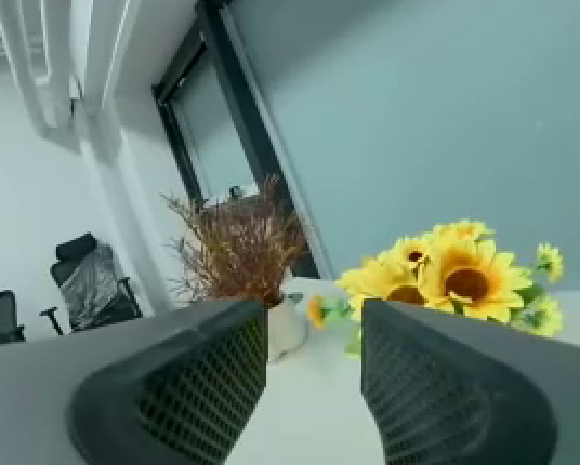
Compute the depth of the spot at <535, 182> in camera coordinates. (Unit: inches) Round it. I'd estimate 24 in.
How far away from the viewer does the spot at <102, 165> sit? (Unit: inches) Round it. 91 in.
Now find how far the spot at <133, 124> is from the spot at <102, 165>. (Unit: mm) roughly 678 mm
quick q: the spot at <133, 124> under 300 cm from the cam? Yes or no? yes
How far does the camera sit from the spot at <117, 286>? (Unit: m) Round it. Around 2.58 m.
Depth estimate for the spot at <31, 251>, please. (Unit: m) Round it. It's 2.44 m away.
